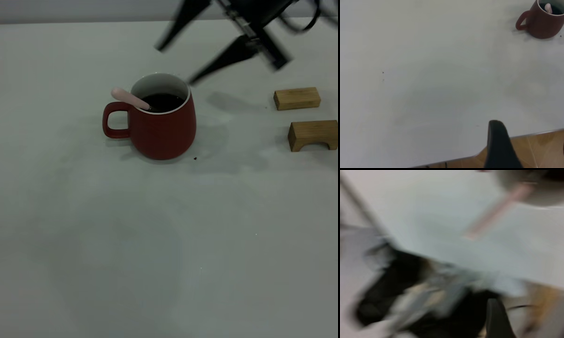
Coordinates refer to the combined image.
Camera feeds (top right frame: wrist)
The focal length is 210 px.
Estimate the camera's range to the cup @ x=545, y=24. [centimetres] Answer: 51.3 centimetres.
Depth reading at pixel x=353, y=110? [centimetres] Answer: 48.8 centimetres.
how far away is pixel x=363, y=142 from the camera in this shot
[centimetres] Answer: 45.7 centimetres.
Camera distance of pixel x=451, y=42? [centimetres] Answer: 56.6 centimetres.
